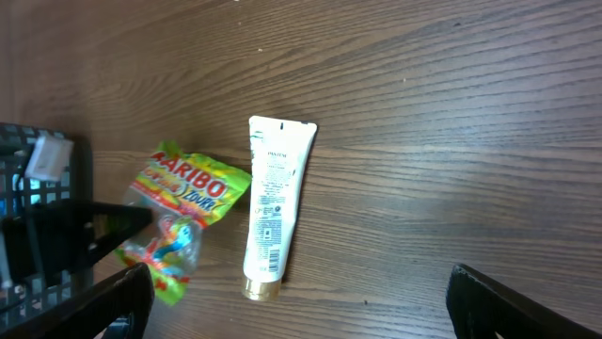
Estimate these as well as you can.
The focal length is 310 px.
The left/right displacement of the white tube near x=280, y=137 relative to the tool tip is 0.9 inches left.
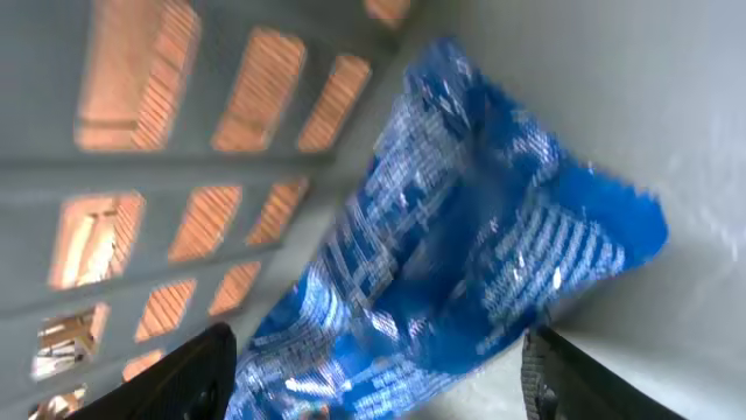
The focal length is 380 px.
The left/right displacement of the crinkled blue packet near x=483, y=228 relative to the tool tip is 1.0 inches right.
